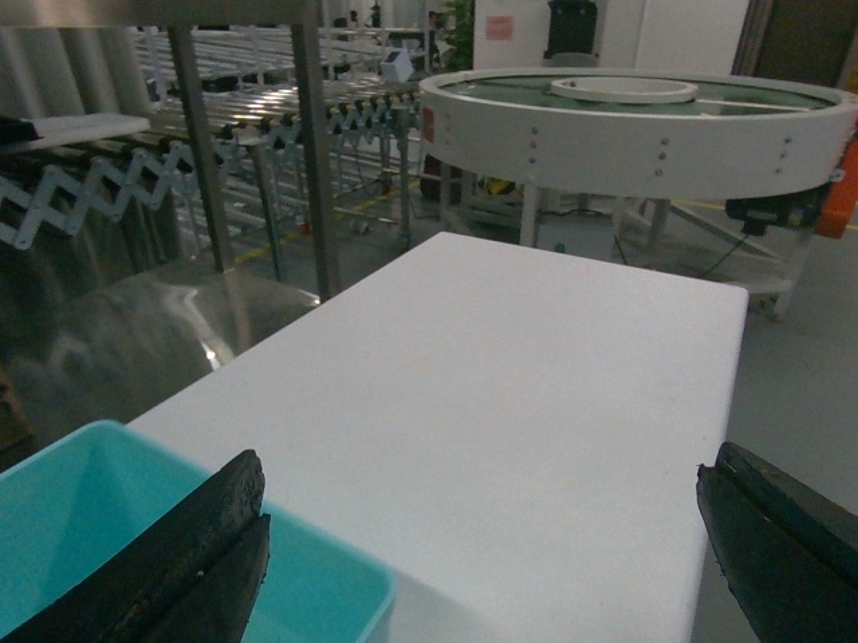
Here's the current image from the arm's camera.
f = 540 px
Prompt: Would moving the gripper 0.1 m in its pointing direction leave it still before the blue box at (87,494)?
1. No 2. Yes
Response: 2

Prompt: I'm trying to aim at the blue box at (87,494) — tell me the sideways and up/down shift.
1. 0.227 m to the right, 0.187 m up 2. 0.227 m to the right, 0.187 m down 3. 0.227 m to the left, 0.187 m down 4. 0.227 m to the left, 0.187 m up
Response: 3

